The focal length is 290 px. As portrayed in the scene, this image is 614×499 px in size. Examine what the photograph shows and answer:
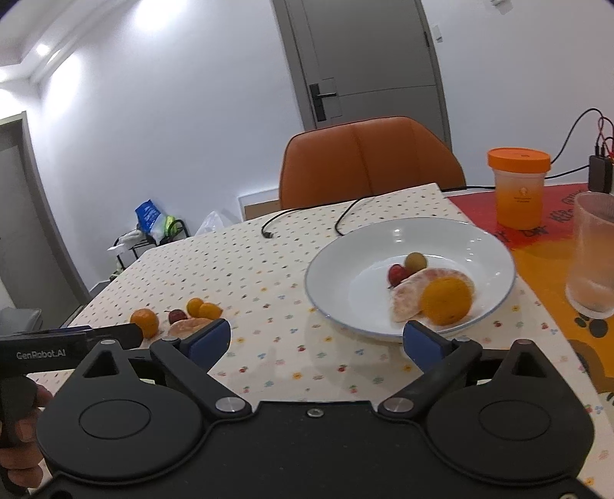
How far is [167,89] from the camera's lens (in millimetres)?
1486

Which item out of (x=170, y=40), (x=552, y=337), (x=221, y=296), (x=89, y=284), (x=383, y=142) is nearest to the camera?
(x=552, y=337)

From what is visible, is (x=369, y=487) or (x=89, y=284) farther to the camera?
(x=89, y=284)

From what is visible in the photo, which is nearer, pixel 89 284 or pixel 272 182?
pixel 272 182

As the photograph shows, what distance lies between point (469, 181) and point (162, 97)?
2.006 meters

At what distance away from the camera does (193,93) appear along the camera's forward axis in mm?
1509

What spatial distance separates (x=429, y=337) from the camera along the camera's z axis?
0.102 m

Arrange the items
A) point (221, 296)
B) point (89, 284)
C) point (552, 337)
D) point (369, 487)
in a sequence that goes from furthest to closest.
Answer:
point (89, 284) → point (221, 296) → point (552, 337) → point (369, 487)

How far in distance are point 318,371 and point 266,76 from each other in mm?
1719

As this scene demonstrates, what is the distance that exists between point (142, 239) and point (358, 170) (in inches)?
70.54

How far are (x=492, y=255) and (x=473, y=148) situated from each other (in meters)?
1.332

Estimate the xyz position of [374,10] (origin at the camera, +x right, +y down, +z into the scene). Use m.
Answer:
(0.347, -1.438, 1.208)

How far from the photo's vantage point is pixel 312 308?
0.973 ft

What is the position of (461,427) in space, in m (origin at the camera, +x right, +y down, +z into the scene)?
(0.030, 0.035, 0.045)

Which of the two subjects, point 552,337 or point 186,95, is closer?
point 552,337

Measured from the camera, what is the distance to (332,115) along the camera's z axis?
5.049 feet

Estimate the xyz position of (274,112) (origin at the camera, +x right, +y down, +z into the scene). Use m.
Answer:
(-0.248, -0.851, 1.560)

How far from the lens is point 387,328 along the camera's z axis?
0.237m

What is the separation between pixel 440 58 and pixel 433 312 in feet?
5.568

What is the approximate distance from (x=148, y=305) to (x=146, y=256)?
0.863ft

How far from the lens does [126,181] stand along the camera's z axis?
1.790 m

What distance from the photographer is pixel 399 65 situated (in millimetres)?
1364

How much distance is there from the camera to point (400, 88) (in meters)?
1.429
